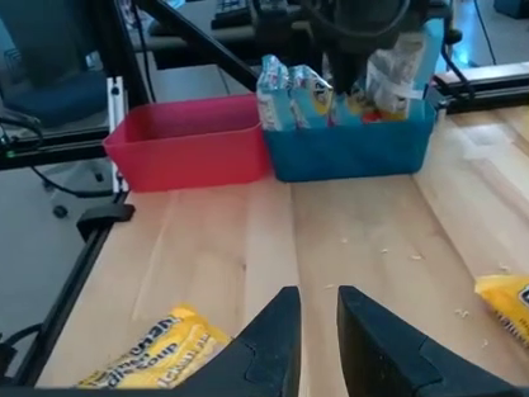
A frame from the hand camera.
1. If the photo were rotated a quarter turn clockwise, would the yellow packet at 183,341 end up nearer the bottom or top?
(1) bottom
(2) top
2
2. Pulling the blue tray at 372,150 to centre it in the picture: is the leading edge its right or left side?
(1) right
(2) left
2
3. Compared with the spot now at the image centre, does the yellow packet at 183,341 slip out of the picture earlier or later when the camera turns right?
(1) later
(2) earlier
2
